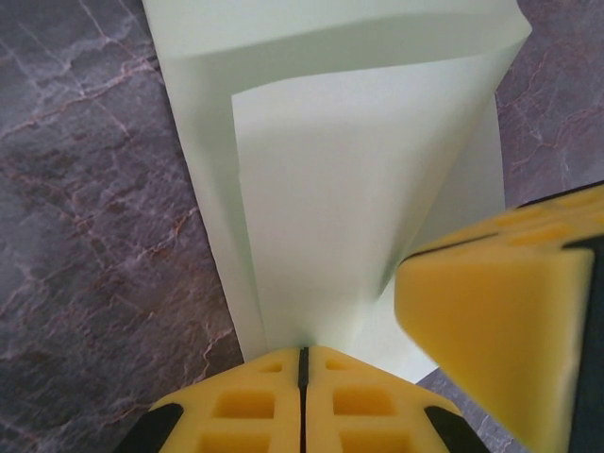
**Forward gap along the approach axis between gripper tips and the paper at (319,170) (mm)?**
About 15 mm along the axis.

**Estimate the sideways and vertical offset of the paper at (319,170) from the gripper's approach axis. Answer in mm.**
It's 4 mm to the right and 46 mm up in the gripper's frame.

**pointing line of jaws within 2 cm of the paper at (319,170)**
no

